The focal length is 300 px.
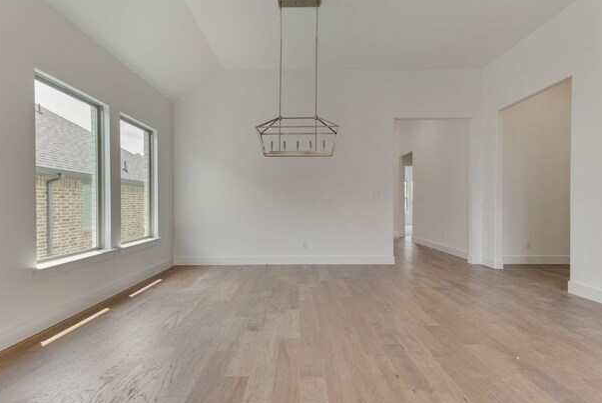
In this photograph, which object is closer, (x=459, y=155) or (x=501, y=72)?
(x=501, y=72)

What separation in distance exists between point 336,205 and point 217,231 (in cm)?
200

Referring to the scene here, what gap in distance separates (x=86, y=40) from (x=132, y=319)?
8.55ft

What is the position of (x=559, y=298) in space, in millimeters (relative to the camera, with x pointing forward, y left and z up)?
(3114, -2705, -1013)

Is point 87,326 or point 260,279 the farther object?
point 260,279

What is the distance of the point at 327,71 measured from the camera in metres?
4.95

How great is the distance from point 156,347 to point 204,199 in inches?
121

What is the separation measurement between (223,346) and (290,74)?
4226 millimetres

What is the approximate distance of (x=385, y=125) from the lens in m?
4.96

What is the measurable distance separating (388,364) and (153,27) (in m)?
3.84

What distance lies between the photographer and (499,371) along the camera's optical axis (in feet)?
5.73

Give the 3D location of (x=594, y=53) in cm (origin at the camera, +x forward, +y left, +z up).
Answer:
(303, -297, 149)

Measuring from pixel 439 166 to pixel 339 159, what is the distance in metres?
2.77

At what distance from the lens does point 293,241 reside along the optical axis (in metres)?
4.95

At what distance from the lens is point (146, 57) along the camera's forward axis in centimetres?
360

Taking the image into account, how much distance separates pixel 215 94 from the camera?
4.94m

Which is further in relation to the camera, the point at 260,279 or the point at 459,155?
the point at 459,155

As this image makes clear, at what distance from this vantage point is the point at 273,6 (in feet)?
11.0

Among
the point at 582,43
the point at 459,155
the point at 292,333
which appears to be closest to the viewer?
the point at 292,333

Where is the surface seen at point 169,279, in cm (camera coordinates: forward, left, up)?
(401, 174, -103)

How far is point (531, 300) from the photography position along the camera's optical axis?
10.0ft

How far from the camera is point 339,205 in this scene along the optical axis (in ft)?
16.2

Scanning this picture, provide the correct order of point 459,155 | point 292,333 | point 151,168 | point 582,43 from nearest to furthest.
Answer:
1. point 292,333
2. point 582,43
3. point 151,168
4. point 459,155
